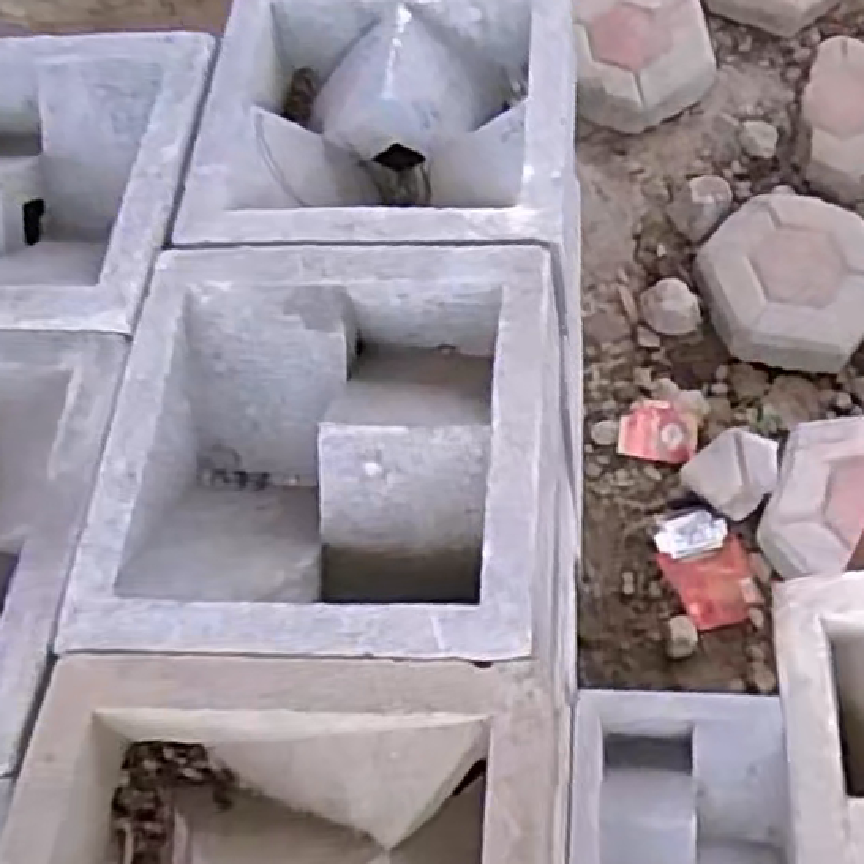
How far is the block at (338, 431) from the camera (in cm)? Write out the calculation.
Edge pixels: (101, 459), (557, 459)
Real span ≈ 21.7 cm
Span in pixels = 557 − 101 = 456 px
Focal length ≈ 1050 px
Distance = focal length × real span / span in pixels = 1050 × 21.7 / 456 = 50.0 cm
